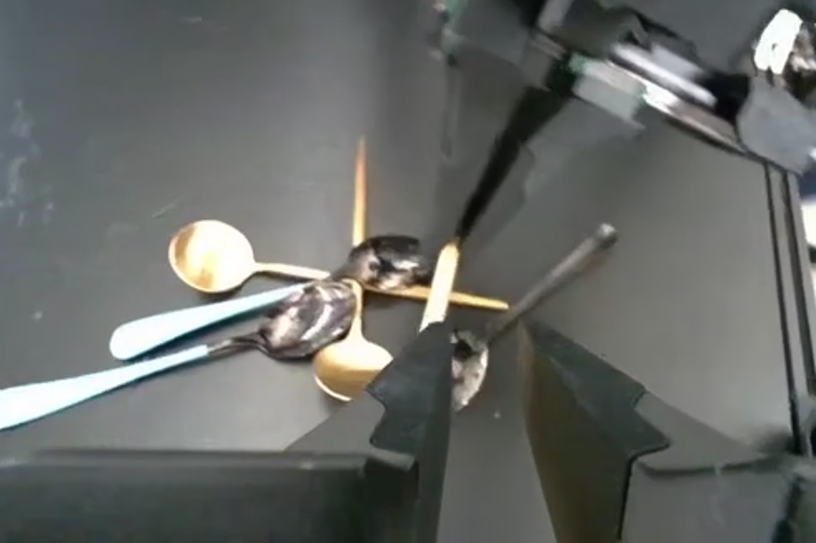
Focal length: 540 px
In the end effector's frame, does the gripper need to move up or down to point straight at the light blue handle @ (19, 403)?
Down
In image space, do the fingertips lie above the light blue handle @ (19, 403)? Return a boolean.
True
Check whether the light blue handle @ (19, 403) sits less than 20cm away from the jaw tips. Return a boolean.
False
